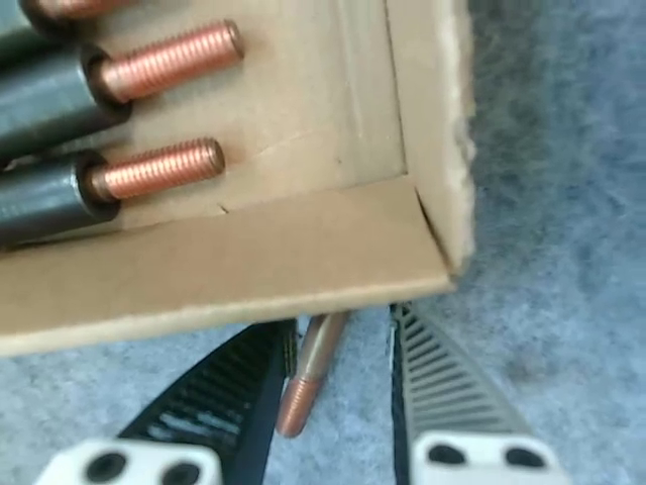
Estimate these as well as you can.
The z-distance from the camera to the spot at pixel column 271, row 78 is 10.9 cm.
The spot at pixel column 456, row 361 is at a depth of 10.0 cm.
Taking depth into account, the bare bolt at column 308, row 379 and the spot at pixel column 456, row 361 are 5.4 cm apart.
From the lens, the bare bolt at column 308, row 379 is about 13.9 cm away.
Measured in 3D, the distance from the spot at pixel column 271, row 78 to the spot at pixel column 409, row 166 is 3.9 cm.
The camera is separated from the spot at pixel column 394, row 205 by 10.0 cm.
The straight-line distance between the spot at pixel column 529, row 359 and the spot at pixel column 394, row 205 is 7.3 cm.
